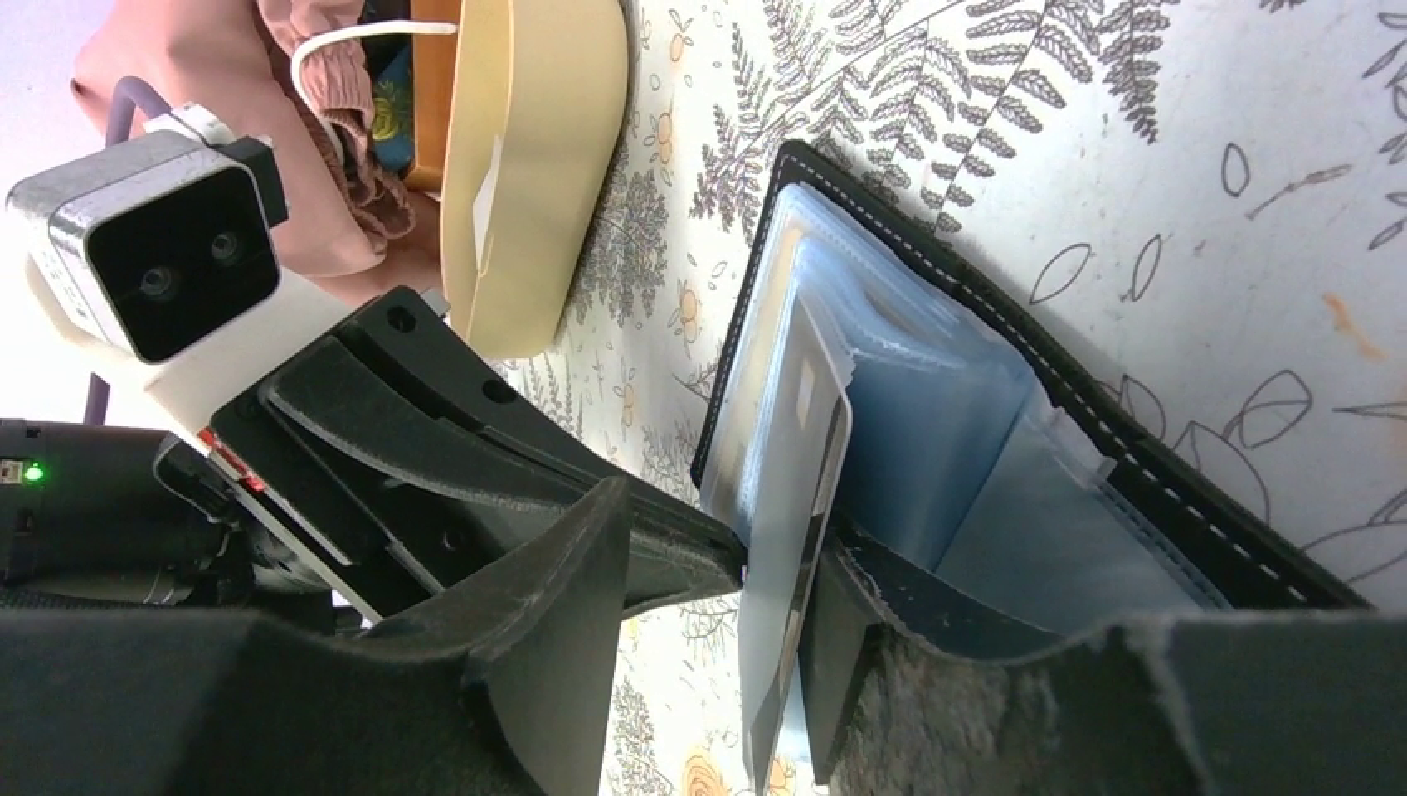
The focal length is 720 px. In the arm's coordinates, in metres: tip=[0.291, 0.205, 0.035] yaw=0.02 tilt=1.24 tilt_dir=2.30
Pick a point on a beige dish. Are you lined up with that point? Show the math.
Beige dish: pixel (540, 62)
Where the gripper would land if lowered straight down: (758, 488)
Gap right in the picture ≈ -0.101 m
Gap up in the picture ≈ 0.122 m
Picture right, in the arm's axes = (cos(yaw), sin(yaw)) = (cos(0.02), sin(0.02)) = (1.000, 0.020)
Picture up, in the arm's axes = (-sin(yaw), cos(yaw)) = (-0.020, 1.000)
Move = gap right * picture right + gap up * picture up = -0.101 * (1.000, 0.020) + 0.122 * (-0.020, 1.000) = (-0.103, 0.120) m
New position = tip + move = (0.291, 0.205) + (-0.103, 0.120) = (0.188, 0.325) m
Length of the move = sqrt((-0.103)^2 + 0.120^2) = 0.158 m
Lined up (within 0.02 m)? 0.158 >= 0.02, so no
